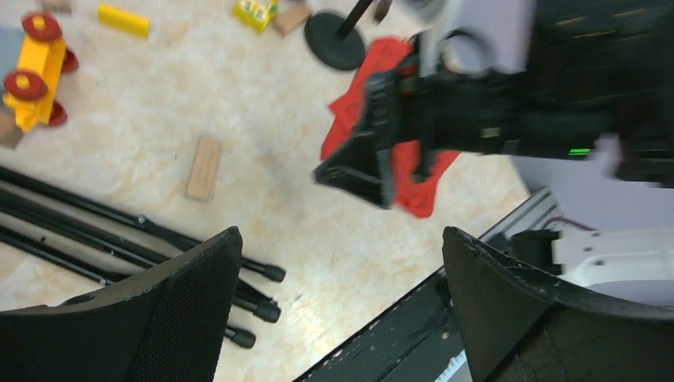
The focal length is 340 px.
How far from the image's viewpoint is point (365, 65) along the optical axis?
1.905 feet

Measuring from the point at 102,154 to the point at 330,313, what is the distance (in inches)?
12.47

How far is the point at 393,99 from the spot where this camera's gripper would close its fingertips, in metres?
0.107

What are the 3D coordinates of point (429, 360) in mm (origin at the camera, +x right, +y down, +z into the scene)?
(121, 234, 474)

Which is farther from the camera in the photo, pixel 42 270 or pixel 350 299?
pixel 350 299

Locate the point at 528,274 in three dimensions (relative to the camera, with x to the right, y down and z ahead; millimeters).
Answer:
(50, 22, 92)

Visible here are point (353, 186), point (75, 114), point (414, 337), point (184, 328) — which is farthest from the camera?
point (414, 337)

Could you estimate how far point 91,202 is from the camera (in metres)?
0.328

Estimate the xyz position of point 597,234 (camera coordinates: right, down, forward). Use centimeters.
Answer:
(31.1, 5.3, 41.5)

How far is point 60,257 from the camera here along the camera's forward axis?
12.10 inches

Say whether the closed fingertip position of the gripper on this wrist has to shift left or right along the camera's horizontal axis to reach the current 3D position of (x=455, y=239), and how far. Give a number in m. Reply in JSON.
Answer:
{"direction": "right", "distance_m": 0.043}

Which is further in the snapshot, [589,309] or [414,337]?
[414,337]

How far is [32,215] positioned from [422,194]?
47.7 cm

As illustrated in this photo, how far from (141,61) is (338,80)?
0.910 ft

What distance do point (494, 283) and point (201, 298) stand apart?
8.7 cm

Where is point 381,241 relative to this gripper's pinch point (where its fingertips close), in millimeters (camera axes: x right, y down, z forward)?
(56, 54, 354)

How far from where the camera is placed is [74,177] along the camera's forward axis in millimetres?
345

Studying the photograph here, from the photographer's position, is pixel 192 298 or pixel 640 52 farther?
pixel 640 52

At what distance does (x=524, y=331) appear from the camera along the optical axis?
0.266ft

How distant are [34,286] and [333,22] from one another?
51.3cm

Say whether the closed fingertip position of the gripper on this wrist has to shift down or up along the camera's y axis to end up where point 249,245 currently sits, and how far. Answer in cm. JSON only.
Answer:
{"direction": "down", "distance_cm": 4.6}

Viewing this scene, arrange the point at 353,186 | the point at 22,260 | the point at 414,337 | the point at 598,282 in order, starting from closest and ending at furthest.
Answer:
the point at 353,186 < the point at 22,260 < the point at 598,282 < the point at 414,337

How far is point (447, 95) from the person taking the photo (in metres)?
0.241

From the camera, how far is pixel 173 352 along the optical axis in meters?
0.088

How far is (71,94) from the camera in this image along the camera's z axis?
1.197ft

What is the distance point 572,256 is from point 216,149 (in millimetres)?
454

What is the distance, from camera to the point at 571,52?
167 mm
